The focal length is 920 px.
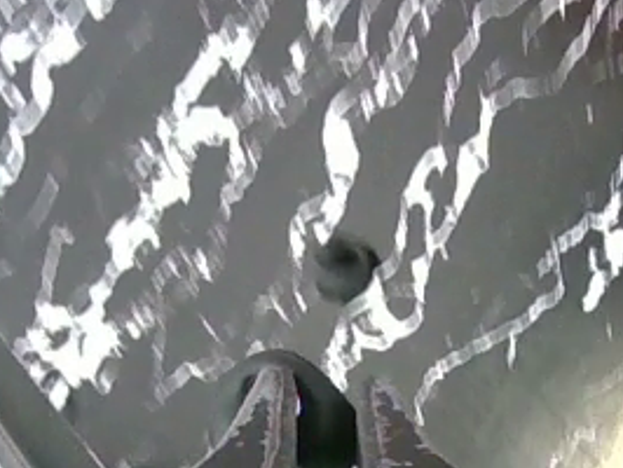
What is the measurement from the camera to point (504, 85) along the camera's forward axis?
34.4 centimetres

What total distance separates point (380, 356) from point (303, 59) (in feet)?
0.476

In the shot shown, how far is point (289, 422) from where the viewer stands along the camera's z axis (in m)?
0.133

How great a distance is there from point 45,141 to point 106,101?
47mm

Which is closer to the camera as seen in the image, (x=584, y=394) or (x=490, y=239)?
(x=584, y=394)

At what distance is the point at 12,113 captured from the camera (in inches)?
21.02

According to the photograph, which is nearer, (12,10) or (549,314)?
(549,314)

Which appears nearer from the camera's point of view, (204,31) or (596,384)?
(596,384)

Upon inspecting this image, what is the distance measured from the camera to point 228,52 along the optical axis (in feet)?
1.447

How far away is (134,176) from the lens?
0.453 m

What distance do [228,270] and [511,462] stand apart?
155 mm

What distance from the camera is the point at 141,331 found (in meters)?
0.418

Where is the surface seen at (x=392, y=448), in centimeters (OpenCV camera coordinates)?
(1.0, 2.6, 11.0)

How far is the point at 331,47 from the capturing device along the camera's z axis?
1.320ft

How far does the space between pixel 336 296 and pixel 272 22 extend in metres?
0.144

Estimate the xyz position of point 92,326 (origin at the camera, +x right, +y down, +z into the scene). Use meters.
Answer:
(-0.104, 0.044, 0.438)

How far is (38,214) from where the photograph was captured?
1.605 ft
